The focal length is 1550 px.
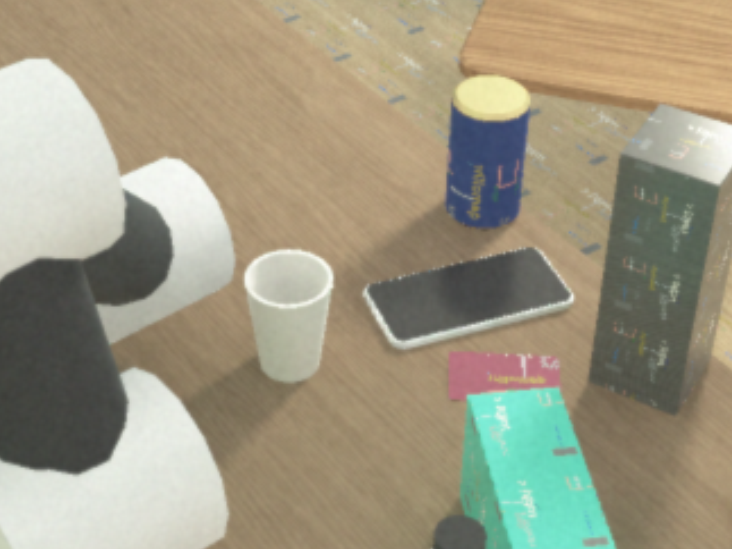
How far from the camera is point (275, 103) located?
1.505 metres

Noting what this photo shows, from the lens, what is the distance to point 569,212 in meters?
2.731

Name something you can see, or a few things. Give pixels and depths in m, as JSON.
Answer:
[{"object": "cup", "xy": [288, 325], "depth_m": 1.161}, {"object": "can", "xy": [486, 150], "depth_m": 1.300}, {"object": "card", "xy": [499, 373], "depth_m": 1.221}]

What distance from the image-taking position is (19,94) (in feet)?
2.552

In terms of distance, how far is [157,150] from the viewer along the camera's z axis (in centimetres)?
144.1

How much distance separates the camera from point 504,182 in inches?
52.13

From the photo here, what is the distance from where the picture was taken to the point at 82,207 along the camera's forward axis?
783mm

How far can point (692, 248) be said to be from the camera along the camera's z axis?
1090 mm

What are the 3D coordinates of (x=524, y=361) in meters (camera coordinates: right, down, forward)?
(0.124, 0.068, 1.231)

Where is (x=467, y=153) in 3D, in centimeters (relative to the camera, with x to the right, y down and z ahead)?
(8.6, -10.2, 130.8)

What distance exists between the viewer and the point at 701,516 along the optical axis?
1.115 meters
